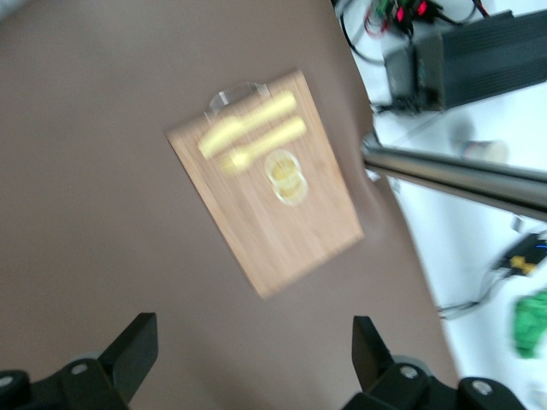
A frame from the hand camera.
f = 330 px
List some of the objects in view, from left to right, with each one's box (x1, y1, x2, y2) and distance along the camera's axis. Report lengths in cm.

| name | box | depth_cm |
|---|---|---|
| wooden cutting board | [168, 71, 364, 297] | 60.7 |
| yellow toy knife | [198, 91, 297, 159] | 51.9 |
| metal bar | [362, 133, 547, 221] | 30.7 |
| black power supply | [384, 10, 547, 114] | 50.5 |
| white paper cup | [459, 140, 509, 163] | 62.2 |
| green plastic bag | [514, 289, 547, 359] | 92.8 |

